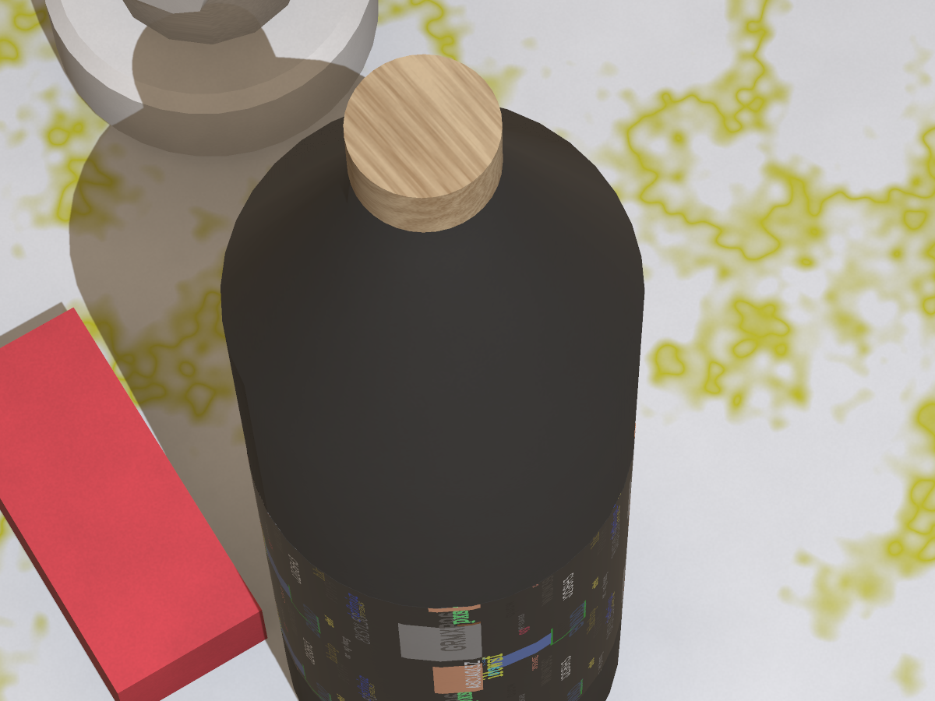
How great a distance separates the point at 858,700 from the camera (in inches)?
39.79

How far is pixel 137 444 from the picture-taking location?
1015mm

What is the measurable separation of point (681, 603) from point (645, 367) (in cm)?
6.8

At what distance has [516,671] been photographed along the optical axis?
91.3cm

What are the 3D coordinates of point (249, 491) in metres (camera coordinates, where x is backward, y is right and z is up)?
(-1.035, -0.058, -0.038)

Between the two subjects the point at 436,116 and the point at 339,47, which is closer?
the point at 436,116

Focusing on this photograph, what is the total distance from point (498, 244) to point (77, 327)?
0.969ft

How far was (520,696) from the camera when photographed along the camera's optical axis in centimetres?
93.3

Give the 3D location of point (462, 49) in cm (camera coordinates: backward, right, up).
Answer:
(-108.4, -0.1, 8.4)

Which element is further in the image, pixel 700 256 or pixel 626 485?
pixel 700 256

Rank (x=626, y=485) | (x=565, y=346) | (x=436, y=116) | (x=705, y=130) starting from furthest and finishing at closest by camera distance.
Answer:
(x=705, y=130)
(x=626, y=485)
(x=565, y=346)
(x=436, y=116)

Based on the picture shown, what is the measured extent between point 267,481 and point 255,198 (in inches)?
2.77

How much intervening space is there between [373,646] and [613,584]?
0.065 meters

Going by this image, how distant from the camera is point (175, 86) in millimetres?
1042

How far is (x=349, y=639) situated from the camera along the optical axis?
2.947 ft

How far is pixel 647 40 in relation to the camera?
3.556 feet

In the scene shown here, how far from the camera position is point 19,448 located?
1015 millimetres
